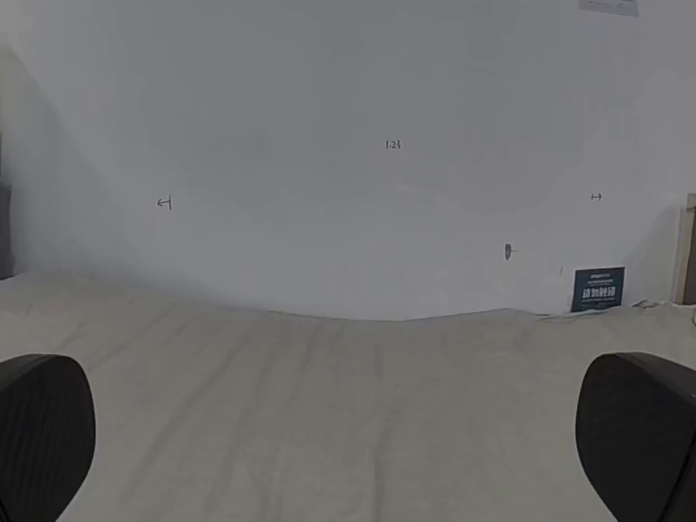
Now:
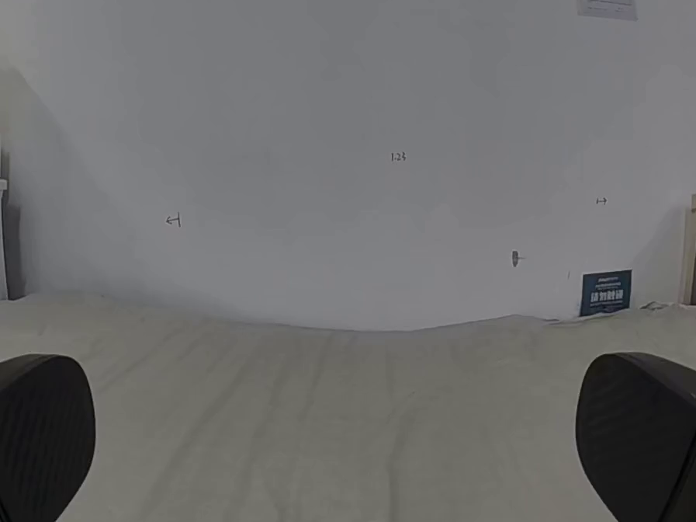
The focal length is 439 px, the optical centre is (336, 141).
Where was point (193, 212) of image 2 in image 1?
[184, 195]
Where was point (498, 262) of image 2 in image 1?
[491, 254]
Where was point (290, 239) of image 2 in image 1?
[281, 225]
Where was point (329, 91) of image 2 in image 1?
[325, 76]
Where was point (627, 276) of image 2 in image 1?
[619, 273]
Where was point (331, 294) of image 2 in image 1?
[321, 282]
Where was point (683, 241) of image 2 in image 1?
[678, 240]
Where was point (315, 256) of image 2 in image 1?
[306, 243]
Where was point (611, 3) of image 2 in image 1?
out of view
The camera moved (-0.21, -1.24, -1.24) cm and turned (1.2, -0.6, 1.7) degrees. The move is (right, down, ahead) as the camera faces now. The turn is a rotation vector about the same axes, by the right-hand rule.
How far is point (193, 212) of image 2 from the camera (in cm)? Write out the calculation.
Match in image 1: (184, 195)
Lens distortion: small
Corrected for the turn = (184, 195) rotated by (-1.2, 0.6, -1.7) degrees = (190, 209)
Shift in x = 190 - 193 = -3 px, too small to triangulate
Estimated depth ≈ 122.0 cm
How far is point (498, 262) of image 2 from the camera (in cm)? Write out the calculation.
Match in image 1: (491, 254)
Lens distortion: too large to triangulate
Estimated depth ≈ 114.4 cm
